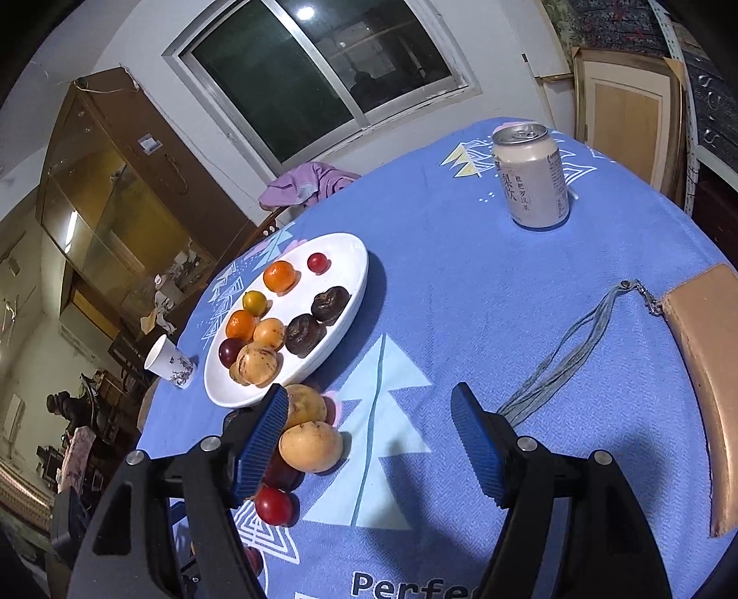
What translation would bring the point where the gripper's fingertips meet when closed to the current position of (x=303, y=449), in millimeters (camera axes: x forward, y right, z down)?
(44, -47, 55)

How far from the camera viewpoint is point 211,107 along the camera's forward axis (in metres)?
1.010

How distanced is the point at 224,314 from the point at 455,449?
0.493 metres

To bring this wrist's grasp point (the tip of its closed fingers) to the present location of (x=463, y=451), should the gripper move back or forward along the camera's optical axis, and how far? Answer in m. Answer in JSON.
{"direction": "forward", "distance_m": 0.024}

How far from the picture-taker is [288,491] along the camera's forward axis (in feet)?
0.638

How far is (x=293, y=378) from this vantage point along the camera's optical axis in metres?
0.225

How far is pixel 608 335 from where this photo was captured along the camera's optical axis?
13.8 centimetres

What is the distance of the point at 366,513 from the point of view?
6.10 inches

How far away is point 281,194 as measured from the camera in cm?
110.4

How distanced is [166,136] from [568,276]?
169.3 centimetres

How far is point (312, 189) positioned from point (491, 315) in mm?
1029

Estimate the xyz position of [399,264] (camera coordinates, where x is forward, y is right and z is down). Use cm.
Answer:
(30.8, 3.1, -5.5)

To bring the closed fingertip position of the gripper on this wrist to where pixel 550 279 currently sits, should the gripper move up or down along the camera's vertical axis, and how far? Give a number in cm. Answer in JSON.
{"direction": "up", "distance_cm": 6.4}

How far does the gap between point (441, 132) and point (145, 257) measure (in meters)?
1.815

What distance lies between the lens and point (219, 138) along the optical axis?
1.111m

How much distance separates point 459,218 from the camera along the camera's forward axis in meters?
0.305

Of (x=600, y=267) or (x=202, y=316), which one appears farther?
(x=202, y=316)

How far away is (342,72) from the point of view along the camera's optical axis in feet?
3.262

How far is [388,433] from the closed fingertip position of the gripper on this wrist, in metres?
0.078

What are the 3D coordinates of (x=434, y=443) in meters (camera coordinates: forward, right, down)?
(0.167, 0.041, 0.084)

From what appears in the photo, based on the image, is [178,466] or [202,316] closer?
[178,466]

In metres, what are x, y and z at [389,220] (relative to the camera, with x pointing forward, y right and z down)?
(0.381, 0.026, -0.130)

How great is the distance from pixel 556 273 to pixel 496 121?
419 millimetres

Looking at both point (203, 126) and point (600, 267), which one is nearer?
point (600, 267)

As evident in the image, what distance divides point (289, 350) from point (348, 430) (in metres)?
0.108

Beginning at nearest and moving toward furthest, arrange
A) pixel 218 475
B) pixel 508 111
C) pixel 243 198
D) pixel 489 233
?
pixel 218 475 < pixel 489 233 < pixel 508 111 < pixel 243 198

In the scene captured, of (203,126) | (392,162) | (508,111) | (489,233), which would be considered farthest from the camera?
(203,126)
